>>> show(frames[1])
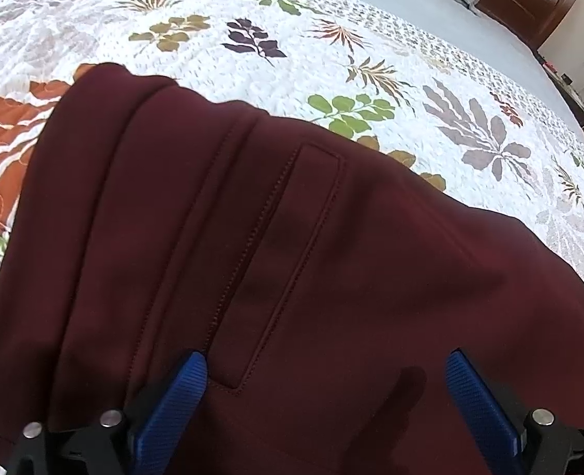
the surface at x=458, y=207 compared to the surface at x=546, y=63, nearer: The surface at x=458, y=207
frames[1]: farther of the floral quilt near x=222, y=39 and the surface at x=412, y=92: The surface at x=412, y=92
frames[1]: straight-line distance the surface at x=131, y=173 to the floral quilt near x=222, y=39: 22 cm
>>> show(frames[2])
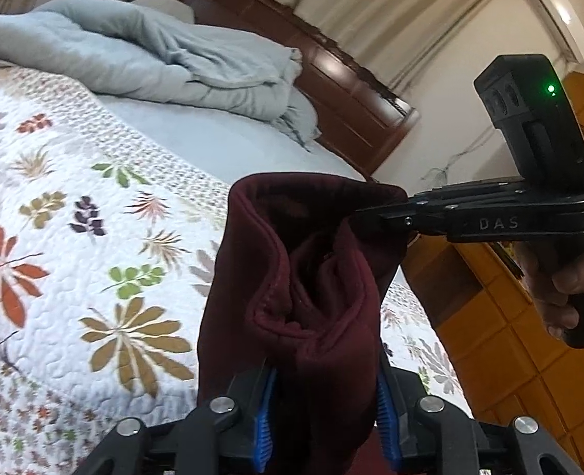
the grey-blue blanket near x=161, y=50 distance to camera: 92 cm
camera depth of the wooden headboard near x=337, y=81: 181 cm
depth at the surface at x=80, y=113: 57 cm
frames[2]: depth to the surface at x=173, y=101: 96 cm
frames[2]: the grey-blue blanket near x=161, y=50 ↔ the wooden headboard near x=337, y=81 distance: 120 cm
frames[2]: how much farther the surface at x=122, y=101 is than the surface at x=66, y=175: 32 cm
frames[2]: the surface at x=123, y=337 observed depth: 32 cm
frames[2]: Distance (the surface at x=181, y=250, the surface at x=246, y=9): 181 cm
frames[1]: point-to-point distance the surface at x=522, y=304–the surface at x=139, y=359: 18 cm
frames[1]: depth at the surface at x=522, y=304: 14 cm
